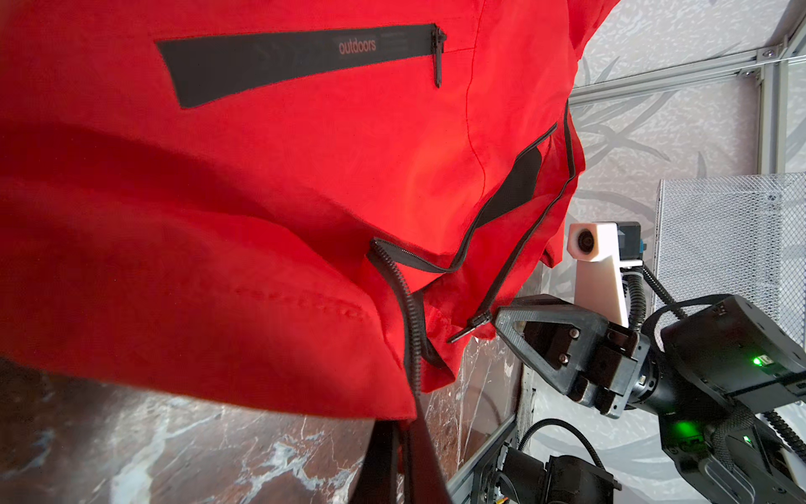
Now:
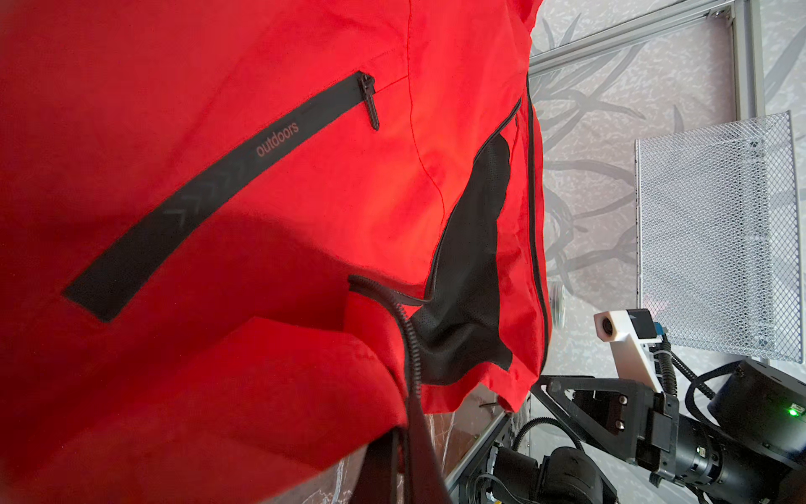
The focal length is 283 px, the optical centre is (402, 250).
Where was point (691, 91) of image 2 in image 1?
[716, 141]
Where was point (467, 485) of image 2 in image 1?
[481, 474]
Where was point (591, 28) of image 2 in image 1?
[627, 71]
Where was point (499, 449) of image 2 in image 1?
[508, 448]
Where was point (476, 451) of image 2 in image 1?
[488, 447]
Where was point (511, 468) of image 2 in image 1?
[517, 467]
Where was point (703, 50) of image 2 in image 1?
[731, 104]
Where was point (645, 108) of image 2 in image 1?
[671, 151]
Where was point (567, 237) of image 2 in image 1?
hidden
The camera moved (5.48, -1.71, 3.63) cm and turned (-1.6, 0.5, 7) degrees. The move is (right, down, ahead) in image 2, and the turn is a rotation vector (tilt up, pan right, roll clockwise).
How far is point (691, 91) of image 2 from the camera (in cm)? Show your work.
In image 1: (716, 141)
Lens distortion: small, but non-square pixels can throw off triangulation
Depth by eye ≈ 56.9 cm
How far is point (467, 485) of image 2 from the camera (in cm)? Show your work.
In image 1: (481, 474)
Lens distortion: small, but non-square pixels can throw off triangulation
Depth by eye ≈ 34.9 cm
